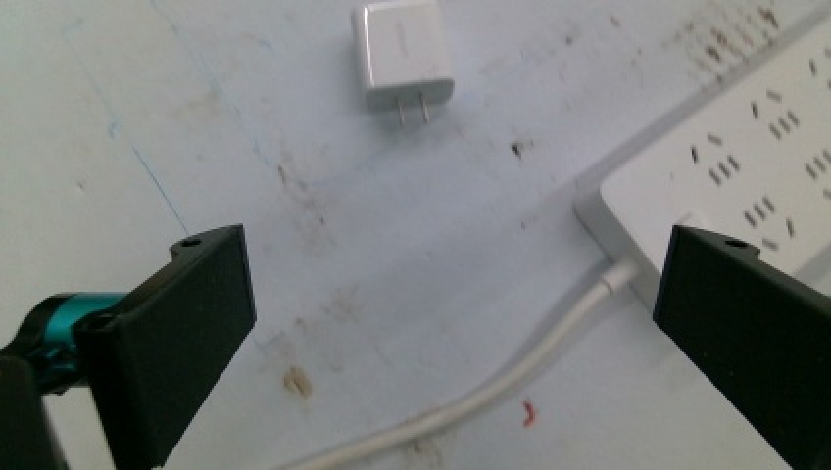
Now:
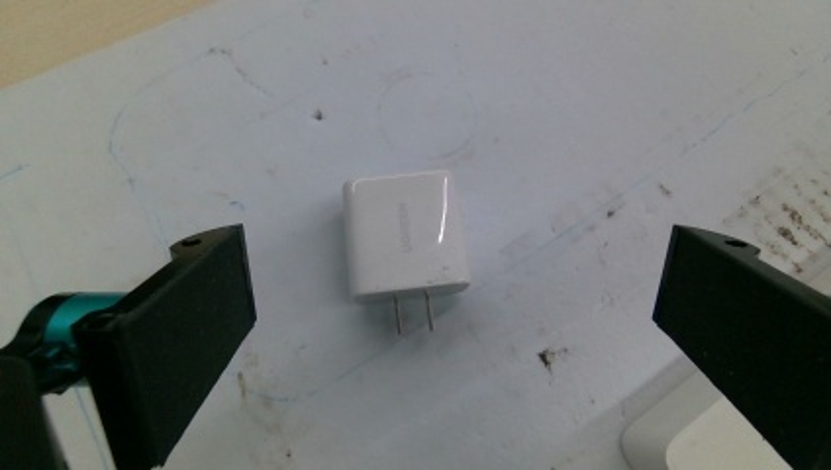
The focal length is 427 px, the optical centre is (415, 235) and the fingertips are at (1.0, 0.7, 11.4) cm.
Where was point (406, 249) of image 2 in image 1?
[403, 55]
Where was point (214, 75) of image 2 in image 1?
out of view
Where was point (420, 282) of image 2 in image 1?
[414, 77]
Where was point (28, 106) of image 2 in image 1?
out of view
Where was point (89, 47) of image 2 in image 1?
out of view
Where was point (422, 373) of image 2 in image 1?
[421, 161]
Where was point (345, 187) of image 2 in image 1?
[353, 15]
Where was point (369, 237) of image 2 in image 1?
[374, 48]
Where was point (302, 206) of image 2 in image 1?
[318, 42]
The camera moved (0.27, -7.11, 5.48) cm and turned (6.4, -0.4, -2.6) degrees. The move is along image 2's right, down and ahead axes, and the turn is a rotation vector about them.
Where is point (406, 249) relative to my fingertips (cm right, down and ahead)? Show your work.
Match in image 1: (403, 55)
Lens distortion: small
With the camera's turn undone = (403, 55) rotated by (-6.4, 0.4, 2.6) degrees = (413, 109)
Shift in y = 109 - 249 = -140 px
Pixels from centre = 109 - 235 = -126 px
Depth = (focal length * move down - pixels from centre * move ahead) / shift = (427 * (-7.11) - (-126) * 5.48) / (-140) = (-3035.97 - (-690.48)) / (-140) = -2345.49 / (-140) = 16.8 cm
Right of the camera = (x - centre x) * depth / focal length = (406 - 415) * 16.8 / 427 = -0.4 cm
Down from the camera = (y - centre y) * depth / focal length = (249 - 235) * 16.8 / 427 = 0.6 cm
From the fingertips = (right, down, depth) - fingertips = (-0.4, 0.6, 16.8) - (1.0, 0.7, 11.4) = (-1.4, -0.1, 5.4) cm
Between the fingers? no
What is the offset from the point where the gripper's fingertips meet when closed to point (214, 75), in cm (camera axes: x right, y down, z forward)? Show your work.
Match in image 1: out of view, so can't triangulate
Estimated depth ≈ 21.7 cm
Right of the camera = (x - centre x) * depth / focal length = (214 - 415) * 21.7 / 427 = -10.2 cm
Down from the camera = (y - centre y) * depth / focal length = (75 - 235) * 21.7 / 427 = -8.1 cm
From the fingertips = (right, down, depth) - fingertips = (-10.2, -8.1, 21.7) - (1.0, 0.7, 11.4) = (-11.2, -8.8, 10.3) cm
Between the fingers? no
